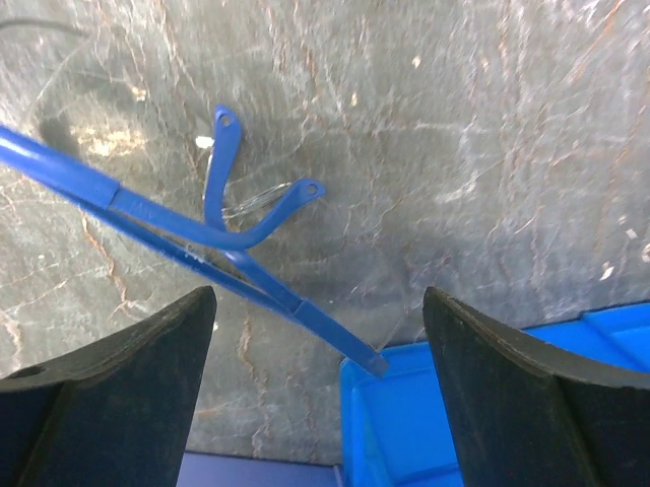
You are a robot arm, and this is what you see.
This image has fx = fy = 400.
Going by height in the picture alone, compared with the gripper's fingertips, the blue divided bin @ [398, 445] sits lower.
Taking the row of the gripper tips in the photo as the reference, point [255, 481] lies below it.
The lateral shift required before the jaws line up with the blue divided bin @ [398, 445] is 3.0 cm to the right.
